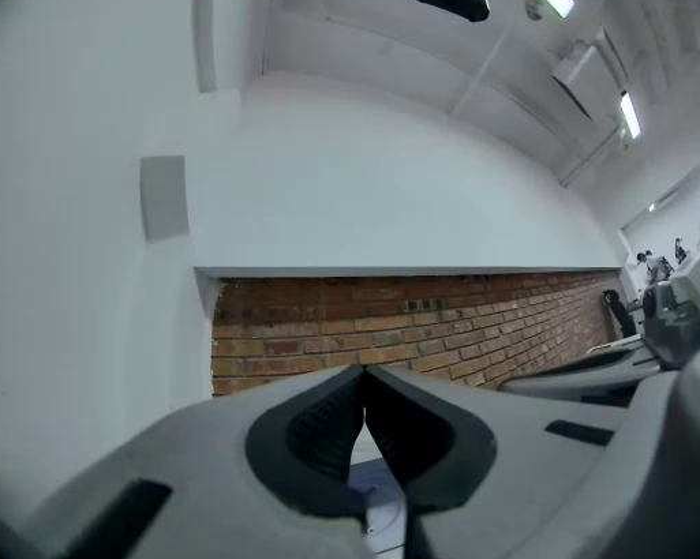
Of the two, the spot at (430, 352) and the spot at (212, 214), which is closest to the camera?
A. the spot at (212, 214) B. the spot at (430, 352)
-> A
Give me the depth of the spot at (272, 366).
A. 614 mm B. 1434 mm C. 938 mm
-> A
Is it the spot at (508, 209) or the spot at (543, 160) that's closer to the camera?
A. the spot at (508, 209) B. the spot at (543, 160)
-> A
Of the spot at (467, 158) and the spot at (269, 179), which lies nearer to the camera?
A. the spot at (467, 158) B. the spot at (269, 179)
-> B
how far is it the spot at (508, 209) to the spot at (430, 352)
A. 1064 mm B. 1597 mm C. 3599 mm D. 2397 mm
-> A
